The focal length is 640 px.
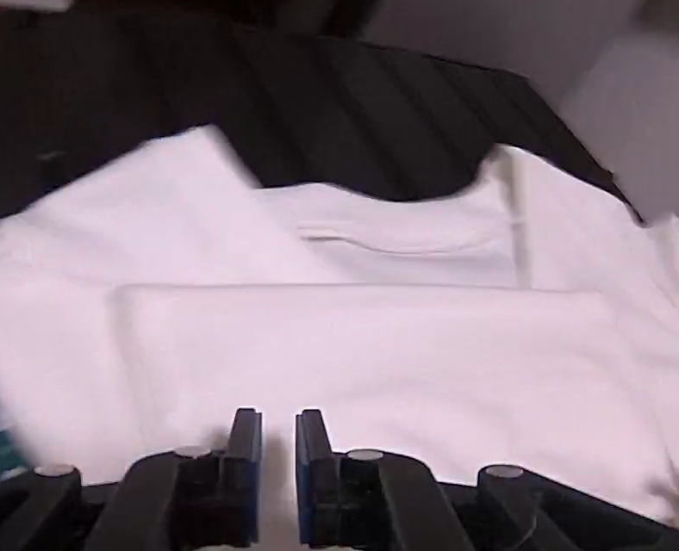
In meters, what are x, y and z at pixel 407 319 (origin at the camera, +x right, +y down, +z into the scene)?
(0.025, 0.017, 0.238)

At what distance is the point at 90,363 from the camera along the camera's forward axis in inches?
7.03

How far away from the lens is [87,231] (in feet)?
0.680

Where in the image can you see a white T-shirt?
[370, 337]

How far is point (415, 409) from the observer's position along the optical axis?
21.4 centimetres

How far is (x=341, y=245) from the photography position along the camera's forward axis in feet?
0.868

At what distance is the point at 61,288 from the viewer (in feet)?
0.619

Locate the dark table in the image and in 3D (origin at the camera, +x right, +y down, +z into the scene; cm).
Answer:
(26, 130), at (-13.0, -6.2, 24.2)

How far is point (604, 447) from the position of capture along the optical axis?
0.252 meters

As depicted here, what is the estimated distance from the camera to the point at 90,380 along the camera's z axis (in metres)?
0.175

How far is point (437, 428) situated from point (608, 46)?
123.9 cm

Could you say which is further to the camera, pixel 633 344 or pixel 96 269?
pixel 633 344

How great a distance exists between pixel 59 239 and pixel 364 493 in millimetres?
146

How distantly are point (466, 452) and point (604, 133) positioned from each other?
47.27 inches

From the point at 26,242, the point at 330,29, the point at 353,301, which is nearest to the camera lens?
the point at 26,242

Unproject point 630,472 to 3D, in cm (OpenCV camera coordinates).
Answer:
(12.6, 8.3, 24.6)

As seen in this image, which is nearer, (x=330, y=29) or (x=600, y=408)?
(x=600, y=408)

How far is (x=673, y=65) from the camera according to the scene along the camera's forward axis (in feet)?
3.540

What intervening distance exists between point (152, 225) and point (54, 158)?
6.0cm
